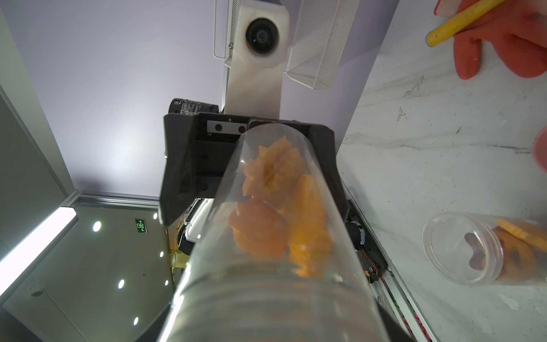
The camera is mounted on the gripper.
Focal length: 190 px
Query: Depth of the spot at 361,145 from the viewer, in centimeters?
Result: 54.7 centimeters
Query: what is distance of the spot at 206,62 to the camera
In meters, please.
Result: 0.538 meters
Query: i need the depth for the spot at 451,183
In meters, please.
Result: 0.309 meters
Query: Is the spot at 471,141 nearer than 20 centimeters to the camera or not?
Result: no
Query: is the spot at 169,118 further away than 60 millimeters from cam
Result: yes
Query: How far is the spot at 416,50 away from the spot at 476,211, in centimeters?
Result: 31.3 centimeters
